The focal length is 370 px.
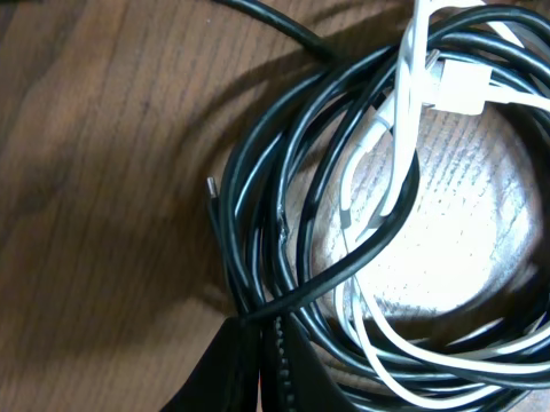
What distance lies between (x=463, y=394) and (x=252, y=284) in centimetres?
8.4

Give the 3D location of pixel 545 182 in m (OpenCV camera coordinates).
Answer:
(0.098, -0.009, 0.138)

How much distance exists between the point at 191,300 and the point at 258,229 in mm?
40

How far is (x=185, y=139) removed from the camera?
0.124 metres

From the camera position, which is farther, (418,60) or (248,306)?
(248,306)

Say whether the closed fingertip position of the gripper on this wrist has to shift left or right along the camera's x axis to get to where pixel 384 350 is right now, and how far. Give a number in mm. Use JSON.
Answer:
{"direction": "right", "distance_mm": 40}

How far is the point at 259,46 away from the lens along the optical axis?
0.122 m

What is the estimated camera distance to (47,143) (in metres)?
0.120

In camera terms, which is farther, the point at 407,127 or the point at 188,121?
the point at 188,121

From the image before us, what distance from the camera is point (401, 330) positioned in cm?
14.1

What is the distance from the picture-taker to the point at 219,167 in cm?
12.6

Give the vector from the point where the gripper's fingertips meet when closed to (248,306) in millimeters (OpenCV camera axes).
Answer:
(-3, -5, 13)

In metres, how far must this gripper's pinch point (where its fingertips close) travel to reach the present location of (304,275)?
0.029

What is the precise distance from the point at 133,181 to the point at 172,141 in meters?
0.019

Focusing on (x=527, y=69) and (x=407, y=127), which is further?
(x=527, y=69)

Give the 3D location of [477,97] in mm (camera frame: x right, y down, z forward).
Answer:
(57, -31, 106)

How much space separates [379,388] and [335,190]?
76 millimetres

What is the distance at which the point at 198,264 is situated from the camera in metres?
0.130

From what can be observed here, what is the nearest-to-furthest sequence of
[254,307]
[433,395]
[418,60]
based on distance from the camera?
[418,60], [254,307], [433,395]

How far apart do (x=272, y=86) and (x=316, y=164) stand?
0.098 ft

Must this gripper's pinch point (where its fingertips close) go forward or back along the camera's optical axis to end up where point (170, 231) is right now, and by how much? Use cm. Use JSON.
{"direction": "forward", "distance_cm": 3.3}

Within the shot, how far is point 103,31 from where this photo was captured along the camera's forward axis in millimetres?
117

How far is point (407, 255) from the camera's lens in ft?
0.450

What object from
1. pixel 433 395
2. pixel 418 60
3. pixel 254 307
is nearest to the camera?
pixel 418 60

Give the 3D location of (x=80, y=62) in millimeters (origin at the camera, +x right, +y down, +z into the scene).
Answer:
(-63, -47, 117)

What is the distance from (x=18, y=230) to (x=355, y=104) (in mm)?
118

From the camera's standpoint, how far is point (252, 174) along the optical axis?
0.114 m
